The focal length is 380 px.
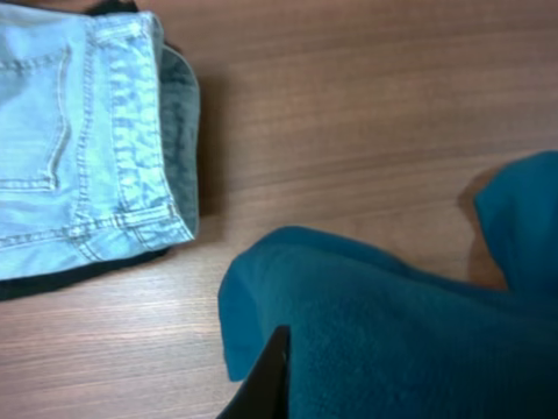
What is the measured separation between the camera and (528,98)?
0.371 meters

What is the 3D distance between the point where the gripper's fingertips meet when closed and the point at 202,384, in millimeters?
292

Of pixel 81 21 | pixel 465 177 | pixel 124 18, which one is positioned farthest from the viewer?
pixel 465 177

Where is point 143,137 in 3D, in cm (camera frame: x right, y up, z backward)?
(-10.6, 5.6, -30.4)

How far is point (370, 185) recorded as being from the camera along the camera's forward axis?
0.369m

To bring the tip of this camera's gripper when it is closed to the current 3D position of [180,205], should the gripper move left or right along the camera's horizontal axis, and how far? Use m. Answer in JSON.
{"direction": "left", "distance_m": 0.087}

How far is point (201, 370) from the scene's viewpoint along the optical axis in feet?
1.148

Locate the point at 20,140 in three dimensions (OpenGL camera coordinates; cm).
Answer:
(-22.6, 6.0, -34.3)

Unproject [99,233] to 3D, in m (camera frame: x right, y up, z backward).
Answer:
(-0.146, -0.020, -0.317)

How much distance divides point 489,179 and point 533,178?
0.169 ft

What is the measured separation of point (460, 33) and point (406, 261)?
25.3 centimetres

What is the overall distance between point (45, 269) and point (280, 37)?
0.319 meters

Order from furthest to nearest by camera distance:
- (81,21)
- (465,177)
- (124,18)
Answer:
(465,177) → (81,21) → (124,18)

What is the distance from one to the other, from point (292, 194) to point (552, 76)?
11.78 inches

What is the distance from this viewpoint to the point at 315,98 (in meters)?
0.392

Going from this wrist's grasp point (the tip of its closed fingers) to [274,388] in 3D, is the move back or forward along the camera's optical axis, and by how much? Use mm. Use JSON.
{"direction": "back", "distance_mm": 32}

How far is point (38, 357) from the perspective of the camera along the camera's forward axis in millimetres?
367

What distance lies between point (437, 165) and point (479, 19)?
17.5 cm

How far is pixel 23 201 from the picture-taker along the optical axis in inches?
12.86

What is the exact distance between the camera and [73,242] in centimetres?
31.9

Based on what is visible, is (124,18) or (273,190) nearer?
(124,18)

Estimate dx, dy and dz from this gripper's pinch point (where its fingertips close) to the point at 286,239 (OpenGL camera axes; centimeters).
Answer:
(0.2, 0.7, -25.0)

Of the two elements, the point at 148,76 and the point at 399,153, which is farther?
the point at 399,153

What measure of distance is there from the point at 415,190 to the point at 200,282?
22.7 cm

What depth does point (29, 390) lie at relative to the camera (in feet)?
1.187

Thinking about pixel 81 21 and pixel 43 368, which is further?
pixel 43 368

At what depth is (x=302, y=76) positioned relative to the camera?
0.398 meters
